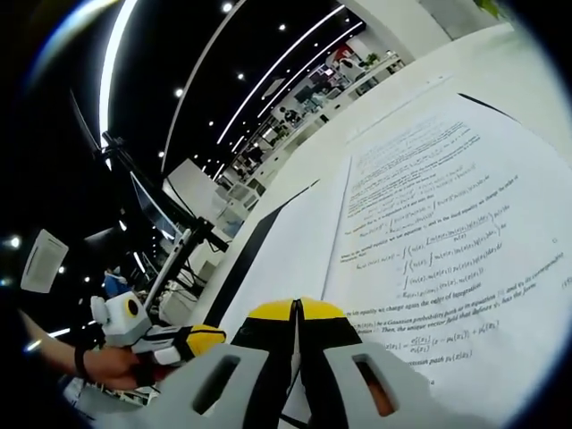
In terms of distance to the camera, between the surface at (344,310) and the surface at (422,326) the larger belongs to the surface at (344,310).
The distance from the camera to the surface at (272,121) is 207 inches.
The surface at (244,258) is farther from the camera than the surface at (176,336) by 7 inches.
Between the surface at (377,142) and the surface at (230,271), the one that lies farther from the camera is the surface at (230,271).
